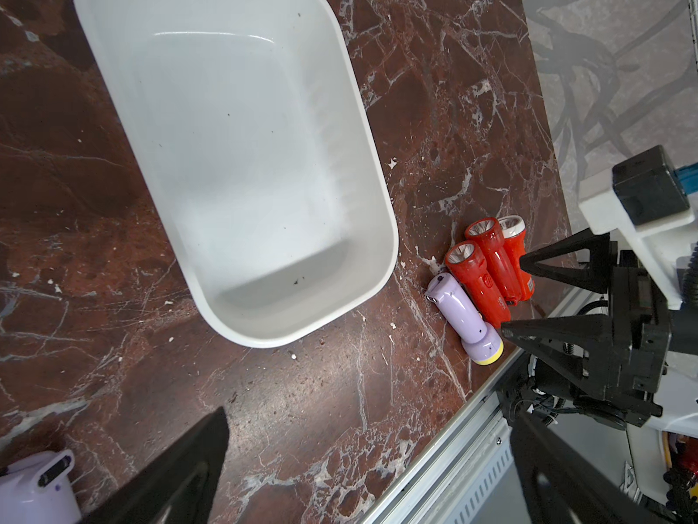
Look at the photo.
Prompt: What is the depth value of the spot at pixel column 554, row 462?
Response: The camera is 7.0 cm from the spot at pixel column 554, row 462.

Prompt: How far back from the lens is the spot at pixel column 396, row 505?
Response: Its depth is about 32.7 cm.

Prompt: How far back from the lens is the spot at pixel column 295, row 256?
Response: Looks like 27.9 cm.

Prompt: Looking at this photo, is the spot at pixel column 669, row 322 or the spot at pixel column 305, row 357 farther from where the picture was taken?
Response: I think the spot at pixel column 305, row 357.

Prompt: Between the spot at pixel column 630, row 445 and the spot at pixel column 673, row 196, which is at greater depth?
Response: Farther: the spot at pixel column 630, row 445

Prompt: Measure how far the spot at pixel column 396, row 505 and the spot at pixel column 305, row 357 are from each other.
Response: About 19.9 cm, straight-line.

Prompt: Checking: how far is the spot at pixel column 295, row 256 from the spot at pixel column 630, row 445?
Response: My estimate is 92.7 cm.

